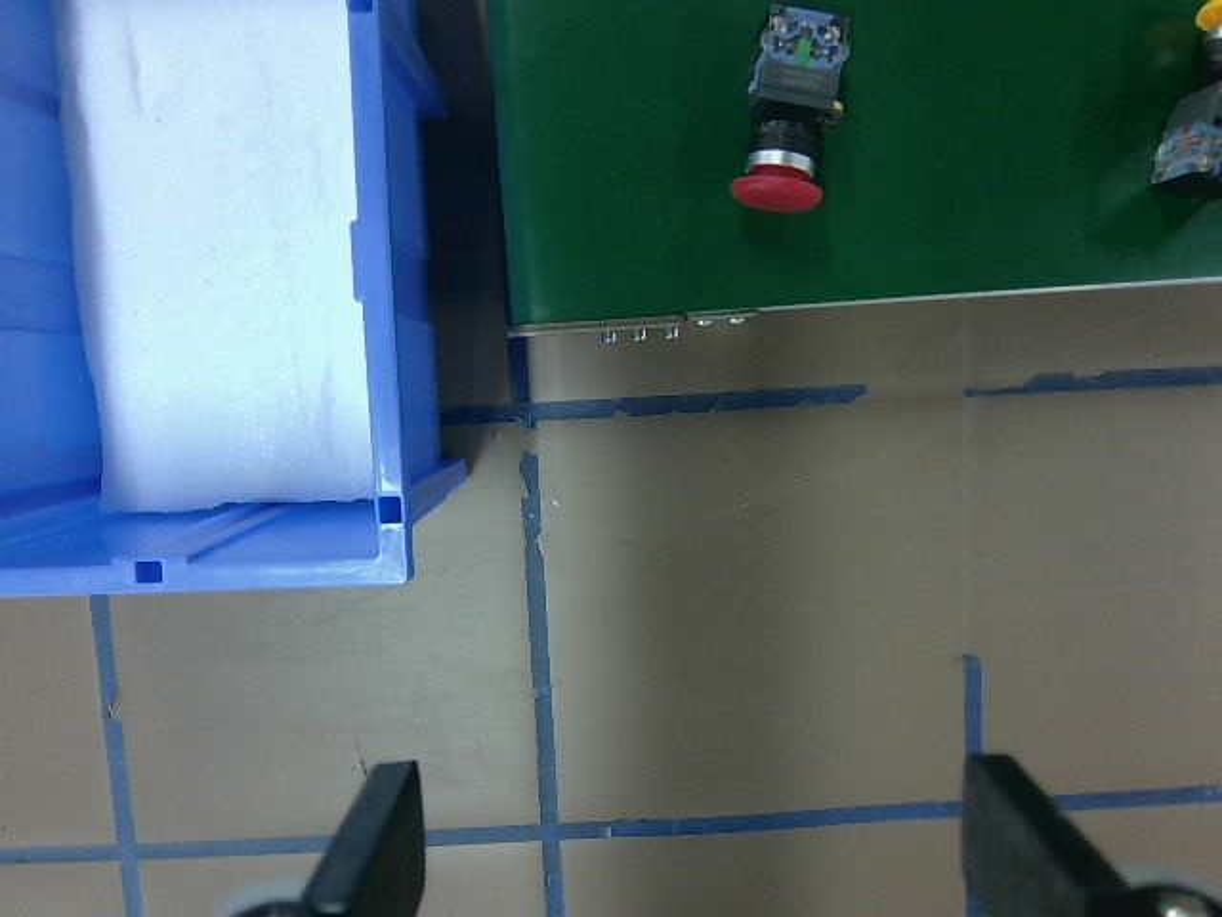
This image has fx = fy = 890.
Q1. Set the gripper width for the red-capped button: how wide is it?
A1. In reality, the red-capped button is 2.1 cm wide.

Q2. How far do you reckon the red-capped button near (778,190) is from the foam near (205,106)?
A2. A straight line from the red-capped button near (778,190) to the foam near (205,106) would be 27.9 cm long.

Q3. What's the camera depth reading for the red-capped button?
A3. The red-capped button appears at a camera distance of 38.6 cm.

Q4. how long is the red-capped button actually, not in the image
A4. A ruler laid along the red-capped button would read about 3.9 cm.

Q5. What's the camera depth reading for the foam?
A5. Measured from the camera, the foam is 43.2 cm away.

